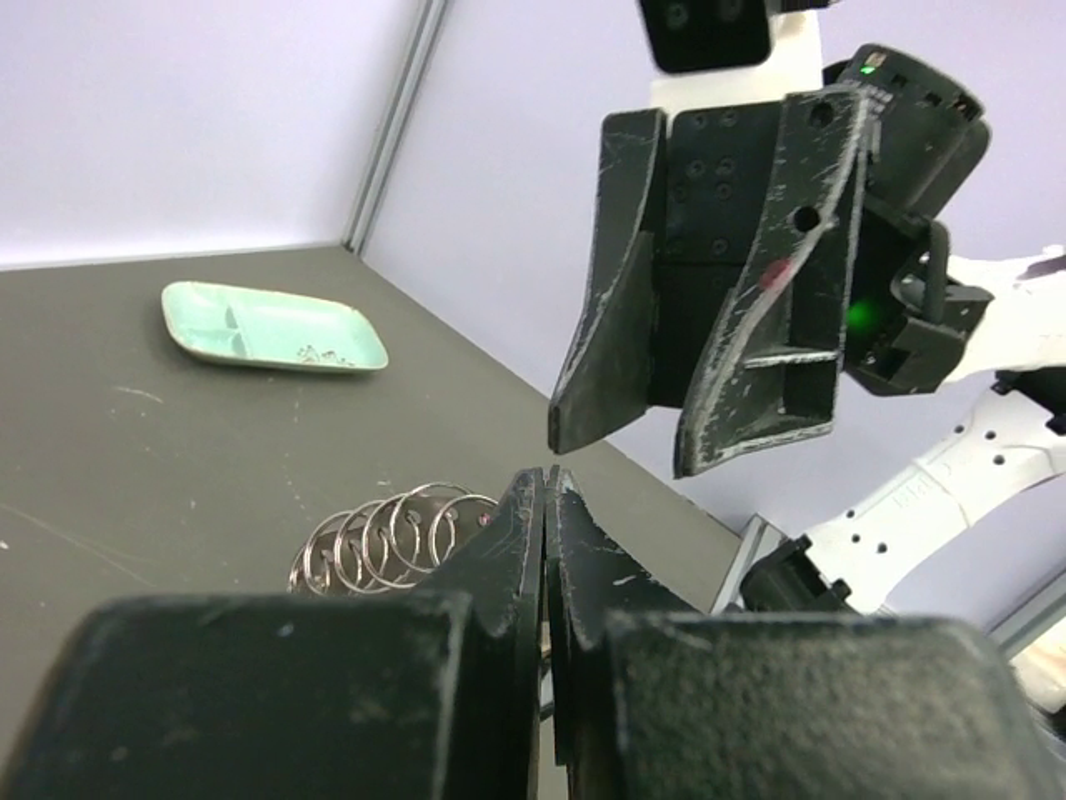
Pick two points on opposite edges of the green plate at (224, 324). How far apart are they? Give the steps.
Real size ≈ 21.8 cm
Edge pixels: (166, 316), (382, 343)
Size in the image = sqrt((382 - 166)^2 + (343 - 316)^2) = 218 px
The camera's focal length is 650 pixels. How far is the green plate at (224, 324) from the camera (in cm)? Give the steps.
Depth = focal length * real size / size in the image = 650 * 21.8 / 218 = 65.0 cm
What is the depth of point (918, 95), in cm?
24.8
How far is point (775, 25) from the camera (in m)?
0.208
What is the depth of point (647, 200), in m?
0.204
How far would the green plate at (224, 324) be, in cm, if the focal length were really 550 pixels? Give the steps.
Depth = focal length * real size / size in the image = 550 * 21.8 / 218 = 55.0 cm
